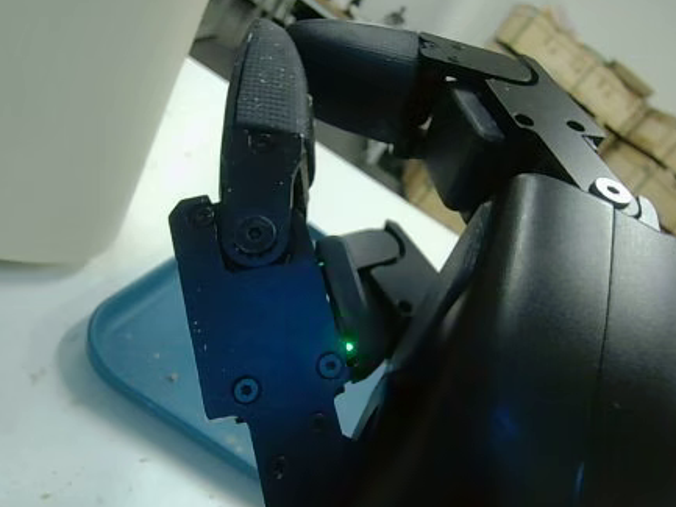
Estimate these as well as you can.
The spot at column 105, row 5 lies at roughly 0.172 metres from the camera.
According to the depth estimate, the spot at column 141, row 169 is 0.236 metres from the camera.
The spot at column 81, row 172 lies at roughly 0.209 metres from the camera.
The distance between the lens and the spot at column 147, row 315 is 0.241 metres.
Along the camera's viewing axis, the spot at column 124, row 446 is 0.188 metres out.
